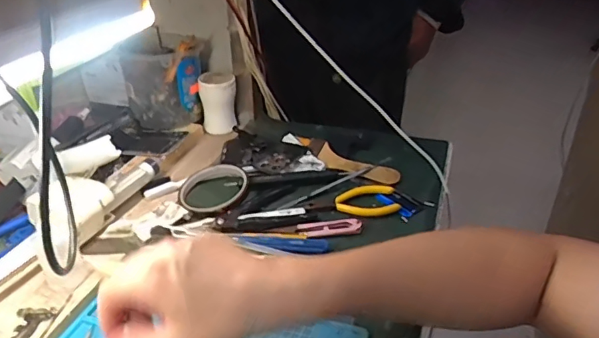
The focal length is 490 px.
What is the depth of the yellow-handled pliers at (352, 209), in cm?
57.6
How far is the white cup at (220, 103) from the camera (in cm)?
74.6
